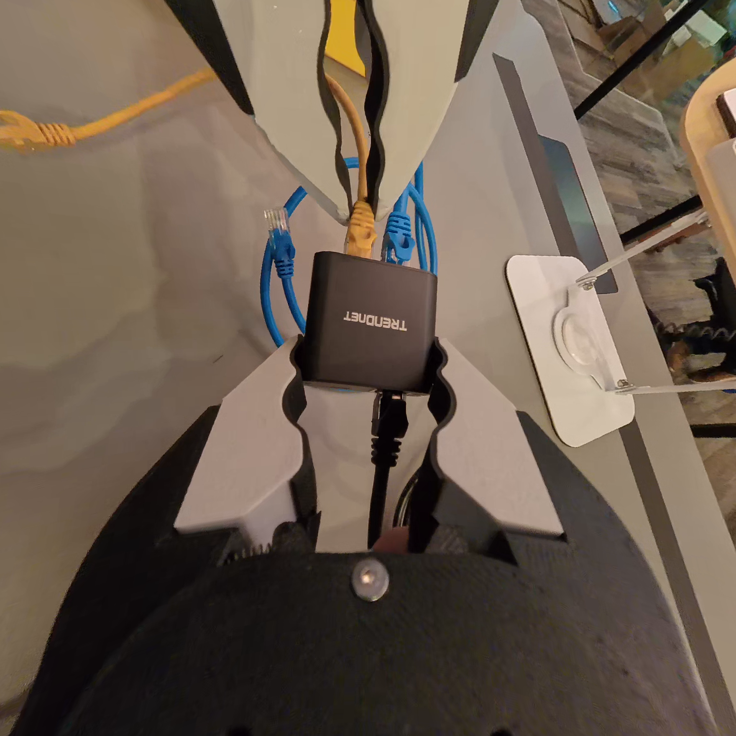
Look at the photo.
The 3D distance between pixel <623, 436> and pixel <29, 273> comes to 563 mm.
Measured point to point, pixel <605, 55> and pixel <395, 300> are 4270 mm apart.
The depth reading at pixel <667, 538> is 373 mm.
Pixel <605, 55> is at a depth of 2697 mm.
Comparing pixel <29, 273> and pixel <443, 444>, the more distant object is pixel <29, 273>.
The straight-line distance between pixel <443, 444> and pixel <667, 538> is 488 mm.
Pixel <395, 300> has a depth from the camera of 120 mm.
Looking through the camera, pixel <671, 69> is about 2603 mm away.
